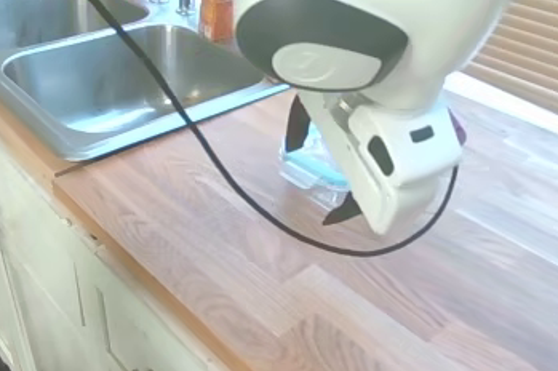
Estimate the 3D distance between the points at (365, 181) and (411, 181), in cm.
6.6
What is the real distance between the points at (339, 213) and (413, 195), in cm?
12.0
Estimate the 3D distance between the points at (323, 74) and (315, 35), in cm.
3.8
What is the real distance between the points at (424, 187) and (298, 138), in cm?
17.9
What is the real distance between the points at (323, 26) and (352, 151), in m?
0.187
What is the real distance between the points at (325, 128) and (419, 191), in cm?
11.2
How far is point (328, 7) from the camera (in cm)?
37.8
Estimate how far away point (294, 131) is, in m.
0.650
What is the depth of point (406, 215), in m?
0.512
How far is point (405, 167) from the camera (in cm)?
47.2
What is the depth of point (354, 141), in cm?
54.2
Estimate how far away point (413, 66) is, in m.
0.425
